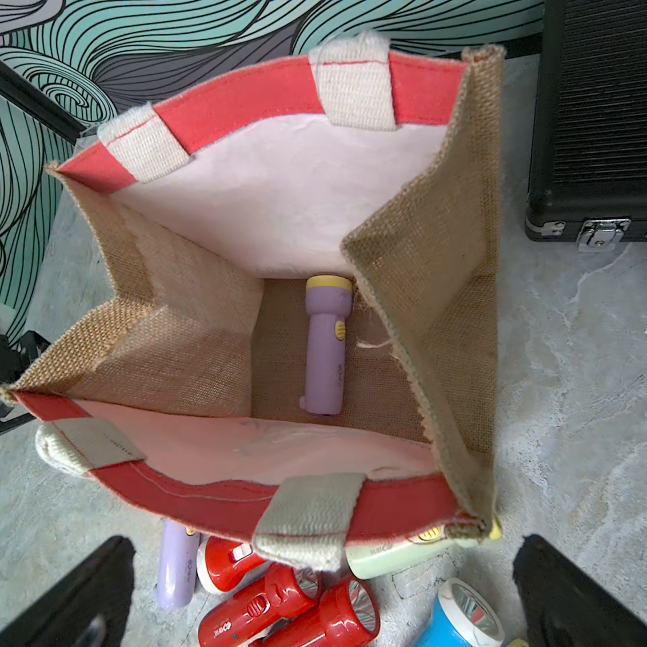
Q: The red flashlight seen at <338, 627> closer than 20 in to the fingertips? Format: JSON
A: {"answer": true}
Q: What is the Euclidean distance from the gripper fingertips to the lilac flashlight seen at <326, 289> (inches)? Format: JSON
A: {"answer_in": 11.5}
